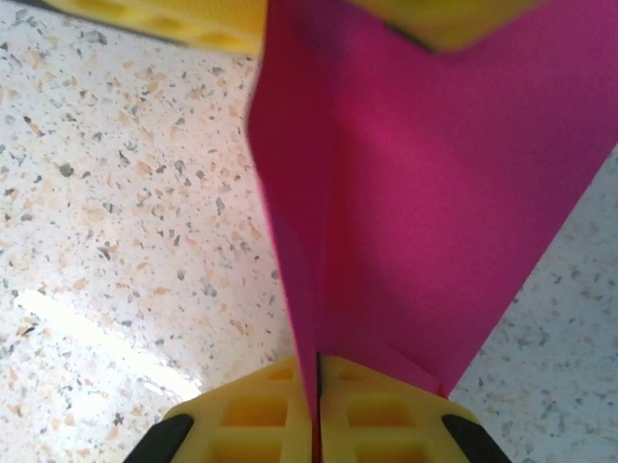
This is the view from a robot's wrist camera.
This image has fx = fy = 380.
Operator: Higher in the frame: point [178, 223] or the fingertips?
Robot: point [178, 223]
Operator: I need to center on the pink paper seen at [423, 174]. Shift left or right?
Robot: right
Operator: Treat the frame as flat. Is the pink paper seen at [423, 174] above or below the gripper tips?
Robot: above
